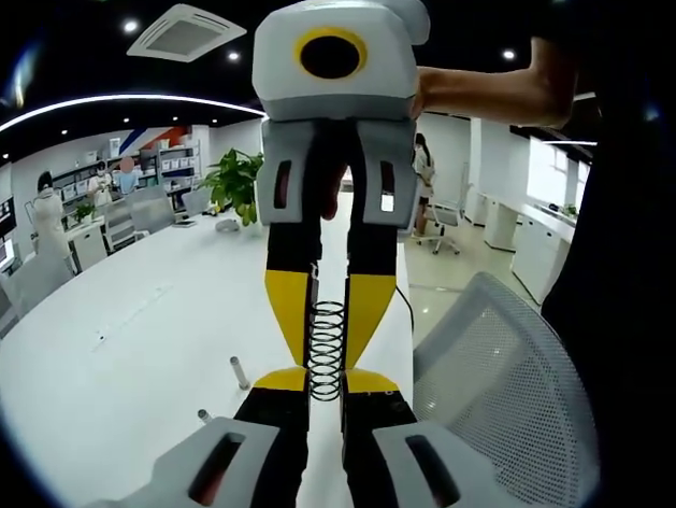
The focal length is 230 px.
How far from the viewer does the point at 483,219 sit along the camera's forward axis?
4107mm

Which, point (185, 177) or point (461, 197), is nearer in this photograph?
point (461, 197)

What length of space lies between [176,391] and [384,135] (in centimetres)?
37.7

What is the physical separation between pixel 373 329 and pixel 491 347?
0.220 metres

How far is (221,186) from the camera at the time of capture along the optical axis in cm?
71.9

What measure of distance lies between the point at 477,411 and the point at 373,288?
0.791 ft

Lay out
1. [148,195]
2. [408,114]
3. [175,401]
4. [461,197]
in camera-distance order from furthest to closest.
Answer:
[461,197]
[148,195]
[175,401]
[408,114]

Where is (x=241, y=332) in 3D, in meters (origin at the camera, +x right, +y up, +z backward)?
(-0.170, -0.136, -0.357)

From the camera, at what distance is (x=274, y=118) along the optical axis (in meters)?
0.103

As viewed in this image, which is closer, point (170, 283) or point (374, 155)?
point (374, 155)

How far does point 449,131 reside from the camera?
14.400 feet

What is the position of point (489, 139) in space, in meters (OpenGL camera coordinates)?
(3.179, 2.419, -3.522)

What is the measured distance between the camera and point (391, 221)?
101 millimetres

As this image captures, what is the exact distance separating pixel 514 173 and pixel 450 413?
4.936m

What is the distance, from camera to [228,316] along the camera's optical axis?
0.392 m

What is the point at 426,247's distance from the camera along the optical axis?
3005 mm

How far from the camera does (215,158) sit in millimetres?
5975

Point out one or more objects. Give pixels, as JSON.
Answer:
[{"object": "spring", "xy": [328, 352]}]
